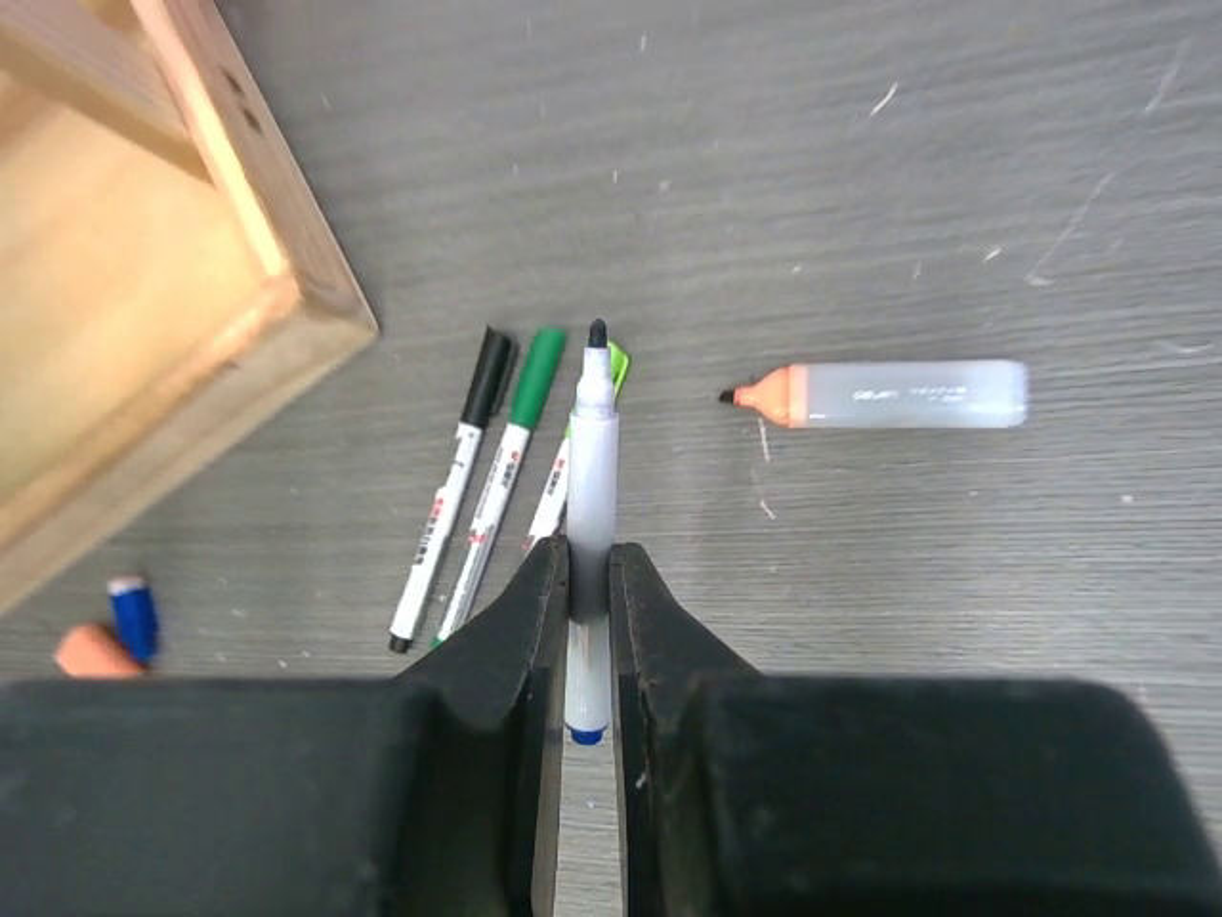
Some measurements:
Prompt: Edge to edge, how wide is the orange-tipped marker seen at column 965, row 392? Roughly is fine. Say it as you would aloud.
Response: Twenty-two millimetres

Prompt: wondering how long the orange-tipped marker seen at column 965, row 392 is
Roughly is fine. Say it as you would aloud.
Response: One hundred three millimetres

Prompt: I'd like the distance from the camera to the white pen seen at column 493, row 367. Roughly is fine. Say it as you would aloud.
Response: Three hundred eight millimetres

